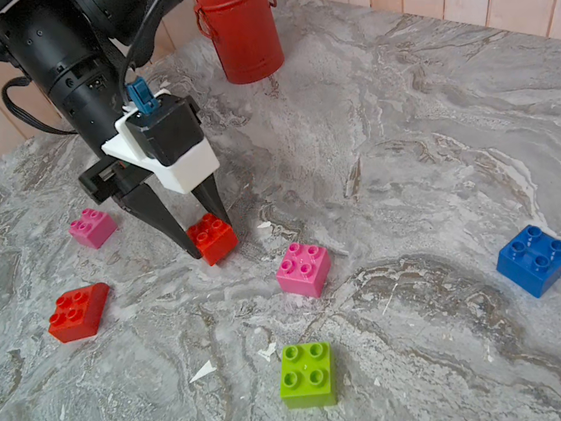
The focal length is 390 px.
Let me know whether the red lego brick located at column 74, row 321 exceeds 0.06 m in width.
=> Nope
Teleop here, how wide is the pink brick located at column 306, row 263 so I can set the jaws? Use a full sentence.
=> Width-wise, the pink brick located at column 306, row 263 comes in at 0.037 m.
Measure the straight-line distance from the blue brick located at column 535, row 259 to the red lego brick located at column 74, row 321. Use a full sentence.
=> The distance of the blue brick located at column 535, row 259 from the red lego brick located at column 74, row 321 is about 0.355 m.
